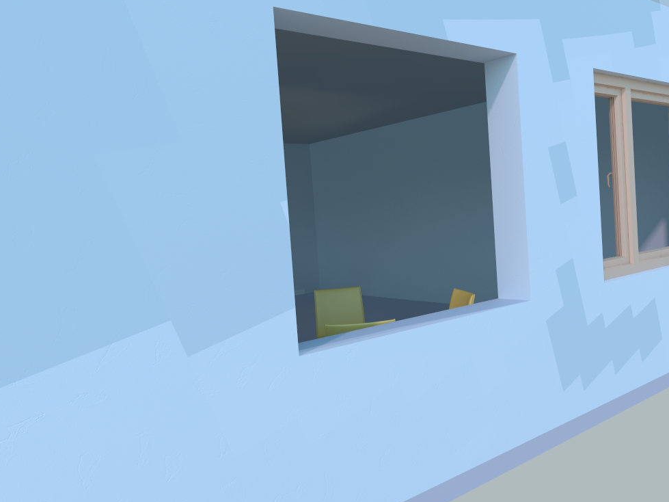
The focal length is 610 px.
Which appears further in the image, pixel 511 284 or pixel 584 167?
pixel 584 167

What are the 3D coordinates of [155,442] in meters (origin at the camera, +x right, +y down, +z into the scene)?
(-0.56, 0.59, 1.88)

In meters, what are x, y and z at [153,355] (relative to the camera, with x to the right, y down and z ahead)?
(-0.56, 0.32, 1.88)

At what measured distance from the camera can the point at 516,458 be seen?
3063 millimetres

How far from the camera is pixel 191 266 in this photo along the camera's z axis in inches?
77.1

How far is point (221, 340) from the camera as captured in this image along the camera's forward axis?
203cm

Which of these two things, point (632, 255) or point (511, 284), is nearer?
point (511, 284)

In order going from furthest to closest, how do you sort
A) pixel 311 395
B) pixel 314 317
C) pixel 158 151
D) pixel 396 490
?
1. pixel 314 317
2. pixel 396 490
3. pixel 311 395
4. pixel 158 151

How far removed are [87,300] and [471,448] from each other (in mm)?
1905

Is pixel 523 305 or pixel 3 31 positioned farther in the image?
pixel 523 305

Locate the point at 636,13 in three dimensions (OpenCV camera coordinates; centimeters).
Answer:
(194, -153, 390)

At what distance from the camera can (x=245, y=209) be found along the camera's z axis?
209 centimetres

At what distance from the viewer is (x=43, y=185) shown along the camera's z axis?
5.51ft

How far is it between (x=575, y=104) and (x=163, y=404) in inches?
109

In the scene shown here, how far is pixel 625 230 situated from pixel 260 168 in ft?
9.29

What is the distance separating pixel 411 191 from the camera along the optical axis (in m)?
8.32

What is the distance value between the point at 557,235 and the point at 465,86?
3.50 meters

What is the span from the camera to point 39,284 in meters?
1.67

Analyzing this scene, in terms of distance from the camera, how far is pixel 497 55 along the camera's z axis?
308 cm

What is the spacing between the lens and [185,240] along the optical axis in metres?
1.95

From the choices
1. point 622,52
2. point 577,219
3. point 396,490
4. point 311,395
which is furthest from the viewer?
point 622,52

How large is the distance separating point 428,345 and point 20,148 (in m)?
1.77

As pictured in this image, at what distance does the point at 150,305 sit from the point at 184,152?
50cm
